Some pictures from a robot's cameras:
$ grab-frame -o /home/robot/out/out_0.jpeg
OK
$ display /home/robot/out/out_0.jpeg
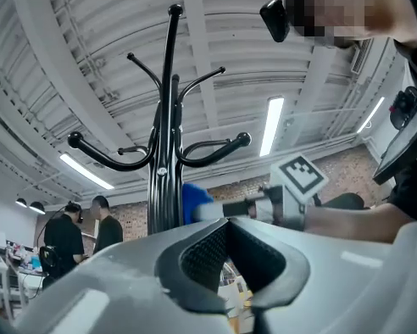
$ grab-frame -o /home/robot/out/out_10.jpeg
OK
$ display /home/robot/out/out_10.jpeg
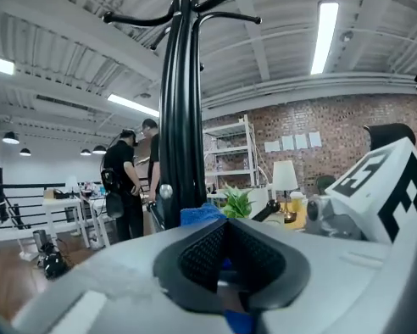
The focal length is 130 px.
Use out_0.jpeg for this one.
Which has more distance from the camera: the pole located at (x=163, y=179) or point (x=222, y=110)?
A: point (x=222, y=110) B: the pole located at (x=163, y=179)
A: point (x=222, y=110)
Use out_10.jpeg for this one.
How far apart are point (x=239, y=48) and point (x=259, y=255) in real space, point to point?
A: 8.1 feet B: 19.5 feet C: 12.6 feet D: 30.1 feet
A: 8.1 feet
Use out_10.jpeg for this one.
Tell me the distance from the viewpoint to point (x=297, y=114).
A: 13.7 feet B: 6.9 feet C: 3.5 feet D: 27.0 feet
B: 6.9 feet
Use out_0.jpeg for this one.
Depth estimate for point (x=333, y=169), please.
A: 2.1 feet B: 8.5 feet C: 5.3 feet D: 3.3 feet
B: 8.5 feet
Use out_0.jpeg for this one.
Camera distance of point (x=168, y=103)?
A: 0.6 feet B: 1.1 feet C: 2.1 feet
A: 0.6 feet
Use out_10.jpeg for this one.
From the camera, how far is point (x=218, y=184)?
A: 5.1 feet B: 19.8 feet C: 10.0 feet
C: 10.0 feet
